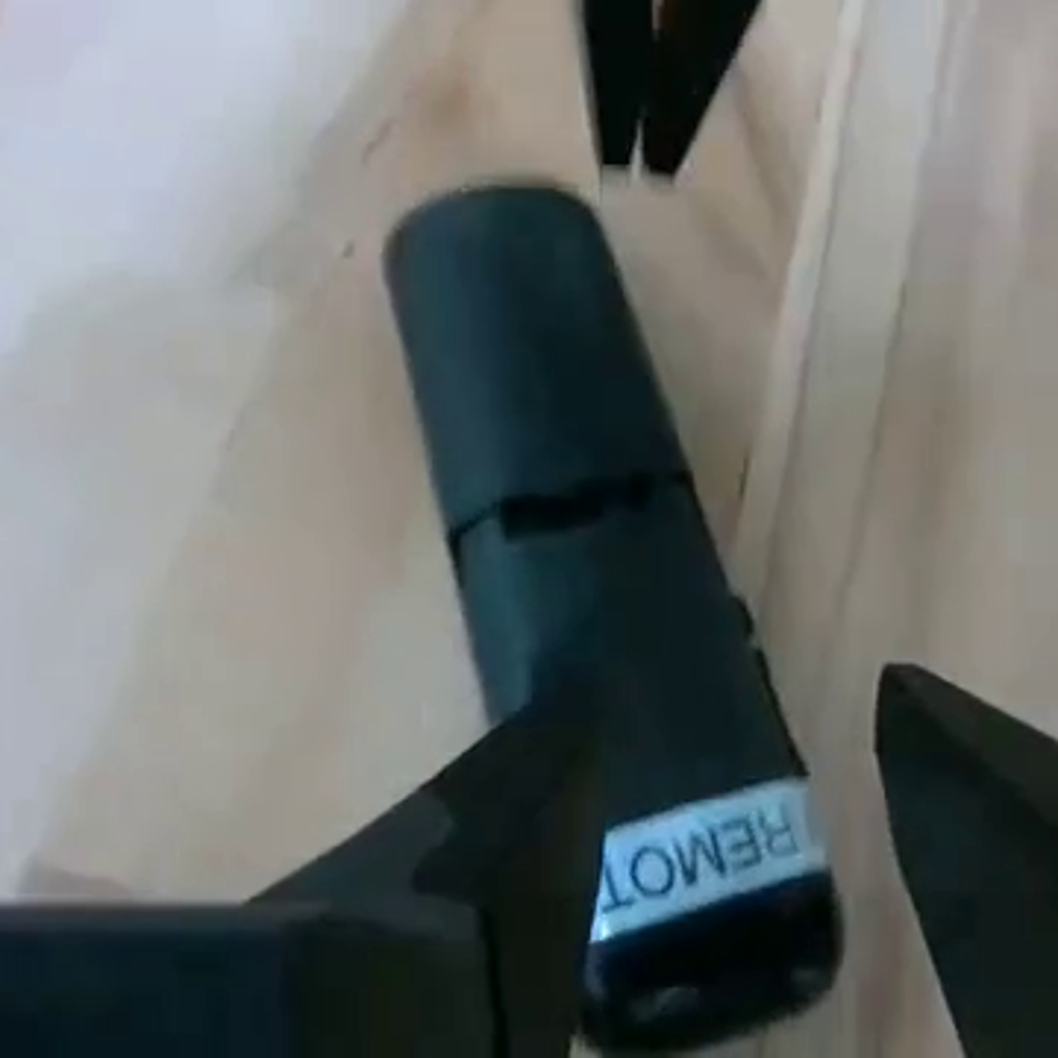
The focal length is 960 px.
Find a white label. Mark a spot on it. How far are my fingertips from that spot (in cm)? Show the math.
Where the fingertips would meet: at (746, 705), depth ≈ 11.0 cm
White label: at (724, 847), depth ≈ 10.8 cm
Ahead = object depth - fingertip depth = 10.8 - 11.0 = -0.2 cm
Right of the fingertips ≈ -0.3 cm
Down from the fingertips ≈ 1.6 cm
Distance = sqrt(ahead^2 + right^2 + down^2) = sqrt((-0.2)^2 + (-0.3)^2 + 1.6^2) = 1.6 cm
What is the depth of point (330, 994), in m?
0.038
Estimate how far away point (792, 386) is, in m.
0.185
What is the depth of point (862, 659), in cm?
16.1
